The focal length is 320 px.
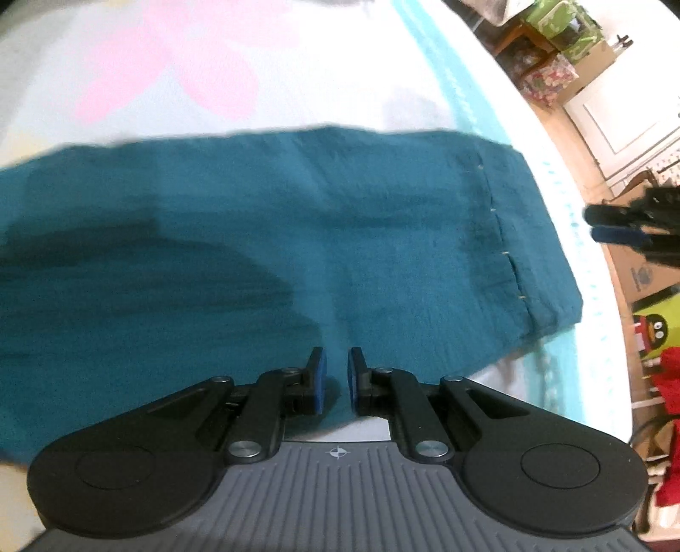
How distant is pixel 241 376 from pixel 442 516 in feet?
0.413

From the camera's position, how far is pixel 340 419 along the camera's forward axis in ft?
0.519

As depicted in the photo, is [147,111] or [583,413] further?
[583,413]

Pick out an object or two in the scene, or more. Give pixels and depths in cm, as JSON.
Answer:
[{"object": "teal pants", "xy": [298, 237], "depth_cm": 18.2}, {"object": "bed sheet", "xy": [298, 85], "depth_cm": 24.6}]

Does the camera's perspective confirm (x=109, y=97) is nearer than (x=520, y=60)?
Yes

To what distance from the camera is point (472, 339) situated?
205mm

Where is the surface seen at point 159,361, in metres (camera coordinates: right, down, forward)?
(-0.089, 0.037, 0.134)

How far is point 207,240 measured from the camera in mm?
162

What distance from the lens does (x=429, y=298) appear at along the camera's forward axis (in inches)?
7.96

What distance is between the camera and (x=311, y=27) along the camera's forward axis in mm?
293

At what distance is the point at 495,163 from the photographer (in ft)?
0.888

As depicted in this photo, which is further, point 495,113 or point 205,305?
point 495,113

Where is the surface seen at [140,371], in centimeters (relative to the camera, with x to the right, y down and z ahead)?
(-9.8, 4.2, 12.9)

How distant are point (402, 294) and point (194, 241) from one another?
0.128 meters

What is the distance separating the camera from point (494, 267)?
0.232 m

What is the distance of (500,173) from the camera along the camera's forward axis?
0.268 metres

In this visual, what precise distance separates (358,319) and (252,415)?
11.5cm

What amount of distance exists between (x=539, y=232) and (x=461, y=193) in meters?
0.106
